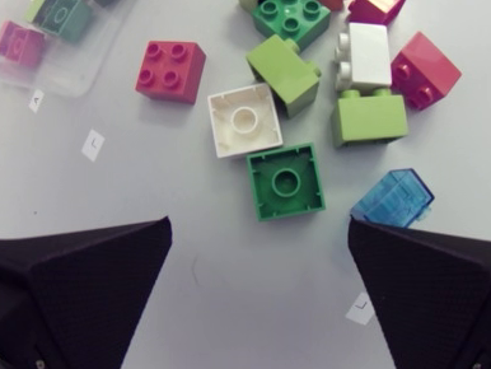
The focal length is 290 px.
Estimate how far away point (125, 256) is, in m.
0.07
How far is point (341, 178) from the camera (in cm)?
14.9
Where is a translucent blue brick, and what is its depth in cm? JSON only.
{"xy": [396, 200], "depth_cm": 11.6}
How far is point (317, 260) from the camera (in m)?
0.15
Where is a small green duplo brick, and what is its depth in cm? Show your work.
Pixel: (284, 171)
Edges: (279, 150), (292, 215)
Span in the image = √((292 − 279)² + (215 − 150)²) = 66 px
Actual span ≈ 3.2 cm
Depth = focal length × actual span / span in the image = 290 × 3.2 / 66 = 14.1 cm
